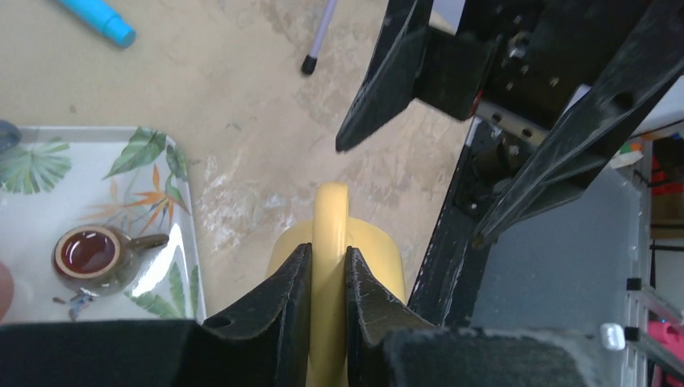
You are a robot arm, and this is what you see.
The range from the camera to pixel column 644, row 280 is 0.765m.
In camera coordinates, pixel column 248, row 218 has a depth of 0.426m.
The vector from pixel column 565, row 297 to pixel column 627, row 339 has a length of 0.199m.
